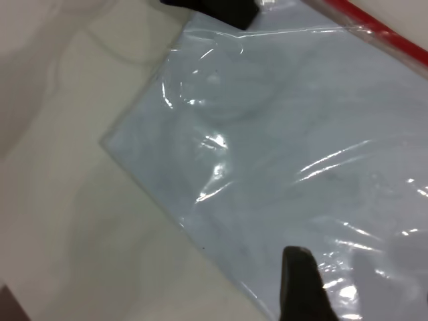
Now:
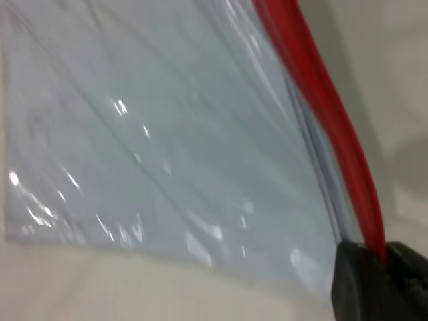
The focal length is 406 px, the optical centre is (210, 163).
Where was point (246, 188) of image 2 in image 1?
out of view
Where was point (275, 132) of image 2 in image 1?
out of view
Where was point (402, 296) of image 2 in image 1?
on the gripper
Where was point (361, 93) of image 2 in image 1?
out of view
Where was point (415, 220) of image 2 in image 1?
out of view
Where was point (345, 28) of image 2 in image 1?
out of view
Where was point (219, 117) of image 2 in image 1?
out of view
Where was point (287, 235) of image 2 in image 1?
out of view
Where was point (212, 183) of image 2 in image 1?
out of view
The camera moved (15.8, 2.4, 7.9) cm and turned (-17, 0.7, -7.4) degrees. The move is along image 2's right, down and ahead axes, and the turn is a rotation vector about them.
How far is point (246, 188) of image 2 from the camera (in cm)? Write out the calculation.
Match in image 1: out of view, so can't triangulate
Estimated depth ~ 21.2 cm
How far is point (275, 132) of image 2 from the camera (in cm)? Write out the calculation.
Match in image 1: out of view, so can't triangulate
Estimated depth ~ 20.2 cm
